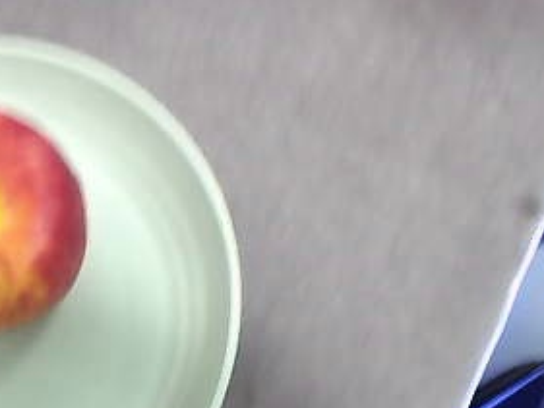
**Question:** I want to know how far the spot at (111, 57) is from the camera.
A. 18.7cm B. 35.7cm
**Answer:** B

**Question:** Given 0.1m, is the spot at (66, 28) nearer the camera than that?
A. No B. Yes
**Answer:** A

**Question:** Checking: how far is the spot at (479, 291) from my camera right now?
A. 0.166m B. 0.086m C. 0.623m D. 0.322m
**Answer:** D

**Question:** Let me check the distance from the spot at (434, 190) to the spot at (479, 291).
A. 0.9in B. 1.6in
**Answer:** B

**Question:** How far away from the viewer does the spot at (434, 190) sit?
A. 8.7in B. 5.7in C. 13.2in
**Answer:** C

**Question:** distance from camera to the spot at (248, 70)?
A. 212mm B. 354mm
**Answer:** B

